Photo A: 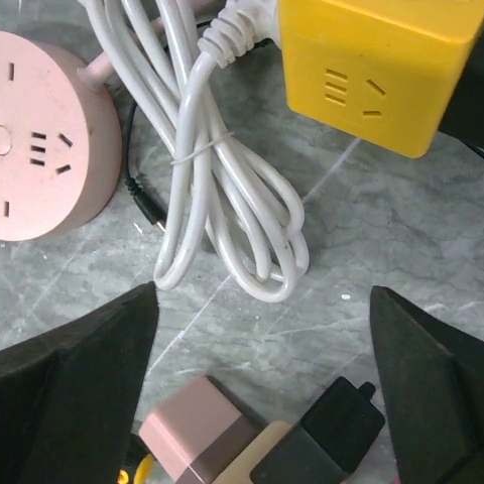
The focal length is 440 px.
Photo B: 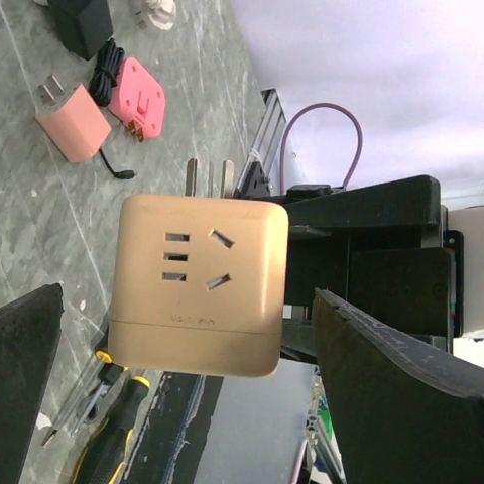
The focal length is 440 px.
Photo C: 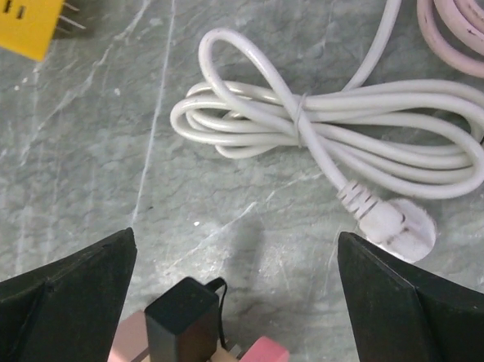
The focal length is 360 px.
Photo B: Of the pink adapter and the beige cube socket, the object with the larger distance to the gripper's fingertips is the pink adapter.
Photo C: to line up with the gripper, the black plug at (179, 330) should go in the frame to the right.
